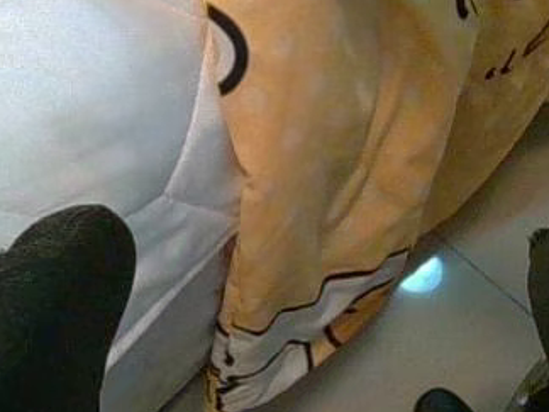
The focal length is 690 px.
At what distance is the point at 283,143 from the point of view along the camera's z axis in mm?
308

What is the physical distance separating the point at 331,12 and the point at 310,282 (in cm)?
17.6

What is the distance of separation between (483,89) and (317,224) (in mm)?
186

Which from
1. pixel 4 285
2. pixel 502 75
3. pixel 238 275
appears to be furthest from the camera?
pixel 502 75

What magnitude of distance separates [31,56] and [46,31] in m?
0.013

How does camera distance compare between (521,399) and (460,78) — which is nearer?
(460,78)

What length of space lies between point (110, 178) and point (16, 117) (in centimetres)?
4.3

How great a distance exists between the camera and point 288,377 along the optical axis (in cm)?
51.6

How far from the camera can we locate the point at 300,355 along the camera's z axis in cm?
51.6

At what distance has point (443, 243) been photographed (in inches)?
34.71

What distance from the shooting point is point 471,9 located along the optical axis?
13.60 inches

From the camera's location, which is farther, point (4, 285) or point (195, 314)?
point (195, 314)

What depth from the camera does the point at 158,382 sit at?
1.385 feet

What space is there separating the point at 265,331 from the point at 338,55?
182 mm

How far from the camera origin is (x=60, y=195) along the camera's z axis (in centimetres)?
26.9

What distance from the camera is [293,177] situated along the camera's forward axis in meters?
0.324

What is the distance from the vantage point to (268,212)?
1.082 ft

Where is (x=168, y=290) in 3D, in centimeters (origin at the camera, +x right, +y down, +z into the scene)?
(-4.9, 4.0, 32.0)

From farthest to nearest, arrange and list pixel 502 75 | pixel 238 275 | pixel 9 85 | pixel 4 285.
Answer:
pixel 502 75, pixel 238 275, pixel 9 85, pixel 4 285

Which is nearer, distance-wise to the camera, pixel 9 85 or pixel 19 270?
pixel 19 270

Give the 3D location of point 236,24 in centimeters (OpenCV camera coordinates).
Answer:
(-1.6, -7.3, 28.0)

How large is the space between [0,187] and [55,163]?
0.022 m

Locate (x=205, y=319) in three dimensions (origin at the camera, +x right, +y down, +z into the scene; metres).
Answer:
(-0.040, 0.066, 0.401)
